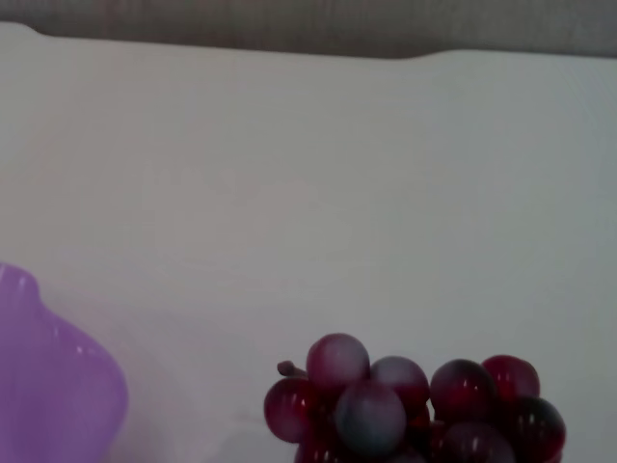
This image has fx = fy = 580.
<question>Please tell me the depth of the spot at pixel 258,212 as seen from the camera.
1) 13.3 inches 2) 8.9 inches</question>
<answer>1</answer>
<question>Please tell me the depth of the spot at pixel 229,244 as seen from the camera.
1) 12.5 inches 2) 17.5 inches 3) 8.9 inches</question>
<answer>1</answer>
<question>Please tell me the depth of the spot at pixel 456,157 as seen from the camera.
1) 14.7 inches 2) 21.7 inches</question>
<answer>1</answer>
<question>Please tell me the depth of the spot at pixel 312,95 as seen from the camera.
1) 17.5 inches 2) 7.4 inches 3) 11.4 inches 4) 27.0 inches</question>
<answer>1</answer>
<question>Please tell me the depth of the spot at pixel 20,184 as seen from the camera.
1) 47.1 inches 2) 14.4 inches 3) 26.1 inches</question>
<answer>2</answer>
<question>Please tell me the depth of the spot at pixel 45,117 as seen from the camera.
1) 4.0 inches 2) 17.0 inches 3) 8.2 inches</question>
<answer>2</answer>
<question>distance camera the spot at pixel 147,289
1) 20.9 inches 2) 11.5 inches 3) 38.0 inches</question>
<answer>2</answer>
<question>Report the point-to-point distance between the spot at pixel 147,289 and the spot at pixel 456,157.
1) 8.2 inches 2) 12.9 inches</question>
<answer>1</answer>
